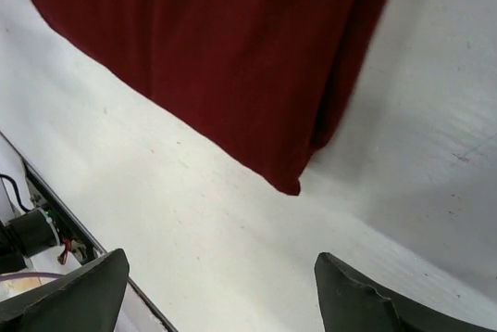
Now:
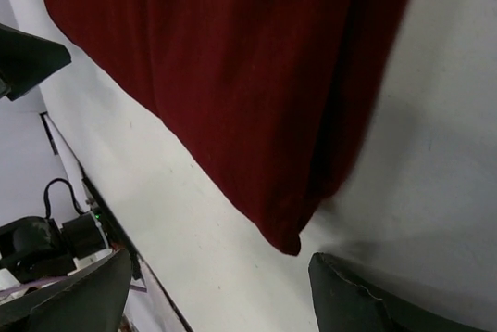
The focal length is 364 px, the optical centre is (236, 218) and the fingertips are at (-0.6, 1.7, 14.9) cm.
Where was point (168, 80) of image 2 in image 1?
[174, 60]
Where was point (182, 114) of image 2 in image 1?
[187, 90]
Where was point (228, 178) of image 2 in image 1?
[237, 139]
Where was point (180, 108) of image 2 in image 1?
[186, 85]
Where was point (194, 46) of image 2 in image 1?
[205, 31]
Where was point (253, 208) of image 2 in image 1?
[262, 160]
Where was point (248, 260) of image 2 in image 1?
[234, 224]
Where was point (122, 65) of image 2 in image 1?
[116, 49]
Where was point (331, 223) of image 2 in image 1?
[319, 175]
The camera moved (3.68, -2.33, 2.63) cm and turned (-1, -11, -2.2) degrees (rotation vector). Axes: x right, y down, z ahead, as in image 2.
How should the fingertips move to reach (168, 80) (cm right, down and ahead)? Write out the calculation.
In image 1: (174, 60)
Lens distortion: small
Corrected for the turn = (174, 60) rotated by (1, 11, 2.2) degrees = (250, 53)
Parallax in x = 250 − 168 = 82 px
Pixels from centre = 250 − 236 = 14 px
Depth = (focal length × move right − pixels from centre × move ahead) / parallax = (364 × 3.68 − 14 × 2.63) / 82 = (1339.52 − 36.82) / 82 = 1302.7 / 82 = 15.9 cm
Right of the camera = (x − centre x) × depth / focal length = (168 − 236) × 15.9 / 364 = -3.0 cm
Down from the camera = (y − centre y) × depth / focal length = (80 − 218) × 15.9 / 364 = -6.0 cm
Offset = (right, down, depth) − fingertips = (-3.0, -6.0, 15.9) − (-0.6, 1.7, 14.9) = (-2.4, -7.7, 1.0) cm
Between the fingers? no
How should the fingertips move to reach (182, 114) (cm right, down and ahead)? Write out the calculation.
In image 1: (187, 90)
Lens distortion: small
Corrected for the turn = (187, 90) rotated by (1, 11, 2.2) degrees = (262, 83)
Parallax in x = 262 − 182 = 80 px
Pixels from centre = 262 − 236 = 26 px
Depth = (focal length × move right − pixels from centre × move ahead) / parallax = (364 × 3.68 − 26 × 2.63) / 80 = (1339.52 − 68.38) / 80 = 1271.14 / 80 = 15.9 cm
Right of the camera = (x − centre x) × depth / focal length = (182 − 236) × 15.9 / 364 = -2.4 cm
Down from the camera = (y − centre y) × depth / focal length = (114 − 218) × 15.9 / 364 = -4.5 cm
Offset = (right, down, depth) − fingertips = (-2.4, -4.5, 15.9) − (-0.6, 1.7, 14.9) = (-1.8, -6.2, 1.0) cm
Between the fingers? no
